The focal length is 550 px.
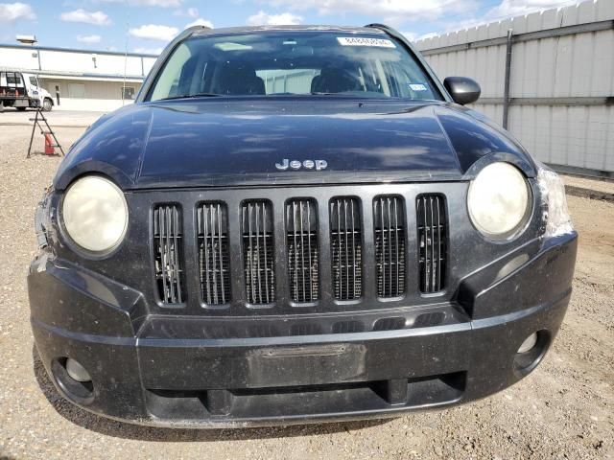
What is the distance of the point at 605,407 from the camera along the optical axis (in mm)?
2604

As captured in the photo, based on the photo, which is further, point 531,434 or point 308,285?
point 531,434

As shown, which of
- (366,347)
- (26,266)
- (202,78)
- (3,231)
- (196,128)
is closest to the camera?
(366,347)

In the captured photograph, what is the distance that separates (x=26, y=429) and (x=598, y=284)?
407 cm

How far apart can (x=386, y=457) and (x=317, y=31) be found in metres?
2.74

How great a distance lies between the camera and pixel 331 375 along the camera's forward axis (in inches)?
73.3

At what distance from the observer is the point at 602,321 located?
12.0 ft

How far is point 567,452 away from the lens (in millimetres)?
2271

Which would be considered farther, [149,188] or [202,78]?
[202,78]

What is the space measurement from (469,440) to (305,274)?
113 centimetres

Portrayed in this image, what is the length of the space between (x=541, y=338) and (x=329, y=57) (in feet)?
7.13

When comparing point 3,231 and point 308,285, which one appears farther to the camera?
point 3,231

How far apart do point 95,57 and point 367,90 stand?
57140mm

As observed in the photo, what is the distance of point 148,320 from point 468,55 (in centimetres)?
1326

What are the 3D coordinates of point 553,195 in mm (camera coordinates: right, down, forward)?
(968, -138, 2180)

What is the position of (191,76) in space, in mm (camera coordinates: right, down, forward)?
(-714, -951, 3420)

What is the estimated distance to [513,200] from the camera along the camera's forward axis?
2066mm

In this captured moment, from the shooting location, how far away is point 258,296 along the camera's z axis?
1.93m

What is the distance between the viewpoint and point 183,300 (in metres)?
1.92

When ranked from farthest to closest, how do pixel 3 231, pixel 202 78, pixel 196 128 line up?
pixel 3 231 → pixel 202 78 → pixel 196 128

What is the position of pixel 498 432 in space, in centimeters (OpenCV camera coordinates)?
(84, 89, 244)

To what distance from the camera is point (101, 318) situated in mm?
1846

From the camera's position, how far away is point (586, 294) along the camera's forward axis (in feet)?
13.7
